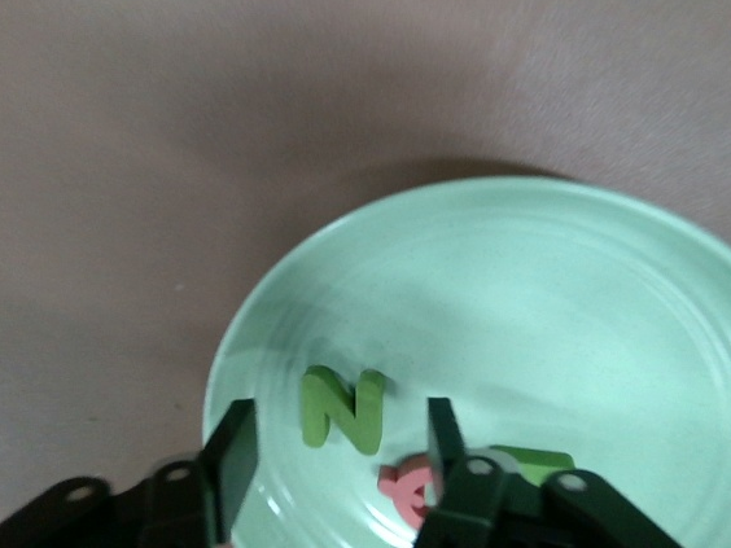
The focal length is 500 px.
Which way along the image's horizontal axis does the pale mint round plate at (x=578, y=316) need to go to meet the pink letter at (x=410, y=491)? Reply with left or right.
Left
Which horizontal direction in the frame leads the green letter at (x=341, y=410) to the pale mint round plate at (x=578, y=316)?
Right
in the photo, does the pale mint round plate at (x=578, y=316) have to go down or up to get to the green letter at (x=341, y=410)?
Down
If the goal is to widen the gap to the pink letter at (x=410, y=491), should the gripper travel up or down in the image?
Up
